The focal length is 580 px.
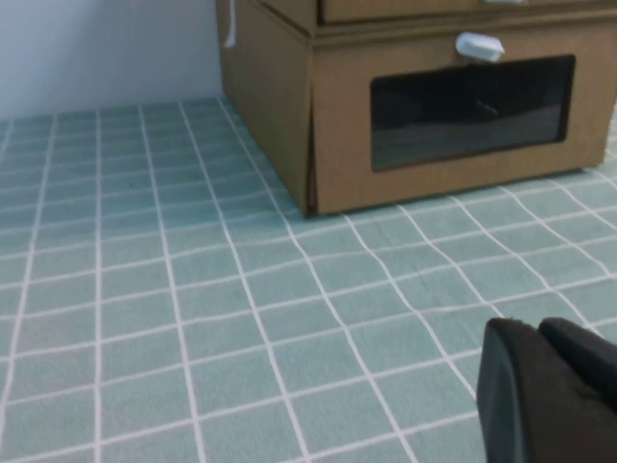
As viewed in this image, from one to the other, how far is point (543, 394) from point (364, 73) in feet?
1.171

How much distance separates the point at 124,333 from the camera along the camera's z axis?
361 mm

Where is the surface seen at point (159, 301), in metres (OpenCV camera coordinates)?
(-0.099, 0.042, 0.387)

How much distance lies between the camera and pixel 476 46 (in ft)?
1.379

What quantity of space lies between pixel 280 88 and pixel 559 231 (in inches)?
9.61

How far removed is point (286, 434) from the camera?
29.0cm

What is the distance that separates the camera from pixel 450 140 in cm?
47.2

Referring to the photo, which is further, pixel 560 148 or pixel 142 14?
pixel 142 14

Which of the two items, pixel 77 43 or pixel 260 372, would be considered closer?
pixel 260 372

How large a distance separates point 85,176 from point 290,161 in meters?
0.209

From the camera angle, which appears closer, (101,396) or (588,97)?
(101,396)

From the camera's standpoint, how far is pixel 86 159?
590mm

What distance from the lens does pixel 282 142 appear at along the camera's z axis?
1.647 ft

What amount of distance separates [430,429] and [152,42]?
1.897ft

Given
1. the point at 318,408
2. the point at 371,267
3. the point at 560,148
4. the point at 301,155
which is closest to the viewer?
the point at 318,408

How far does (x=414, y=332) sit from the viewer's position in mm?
350

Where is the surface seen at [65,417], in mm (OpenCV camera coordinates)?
(-127, 93, 306)

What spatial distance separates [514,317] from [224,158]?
1.084 feet

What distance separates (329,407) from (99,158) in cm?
39.9

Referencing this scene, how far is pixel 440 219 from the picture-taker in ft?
1.510

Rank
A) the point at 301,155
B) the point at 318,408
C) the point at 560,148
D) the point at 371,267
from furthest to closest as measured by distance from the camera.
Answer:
the point at 560,148
the point at 301,155
the point at 371,267
the point at 318,408

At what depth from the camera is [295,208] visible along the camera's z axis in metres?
0.486

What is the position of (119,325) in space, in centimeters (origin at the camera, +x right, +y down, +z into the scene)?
(-11.9, 5.5, 36.7)
